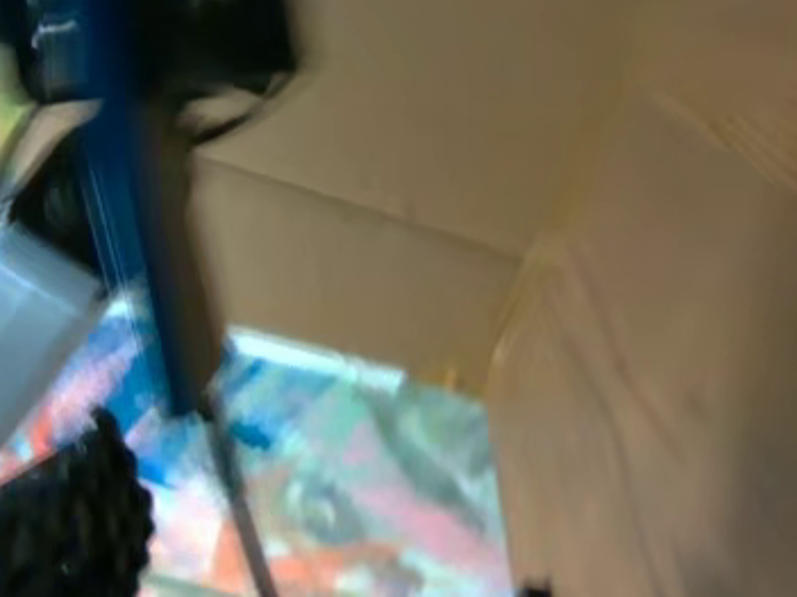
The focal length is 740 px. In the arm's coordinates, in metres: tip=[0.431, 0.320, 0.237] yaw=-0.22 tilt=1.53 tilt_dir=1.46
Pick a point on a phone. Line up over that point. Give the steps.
Phone: pixel (126, 85)
Where the gripper would land: right of the image
Error right in the image ≈ -0.017 m
Error up in the image ≈ 0.089 m
Image right, in the arm's axes = (cos(yaw), sin(yaw)) = (cos(-0.22), sin(-0.22)) = (0.976, -0.218)
Image up, in the arm's axes = (-sin(yaw), cos(yaw)) = (0.218, 0.976)
Move = error right × image right + error up × image up = -0.017 × (0.976, -0.218) + 0.089 × (0.218, 0.976) = (0.003, 0.091) m
Target = tip + move = (0.431, 0.320) + (0.003, 0.091) = (0.434, 0.411) m
Distance to move = √(0.003² + 0.091²) = 0.091 m
Already lined up (within 0.02 m)? 0.091 ≥ 0.02, so no
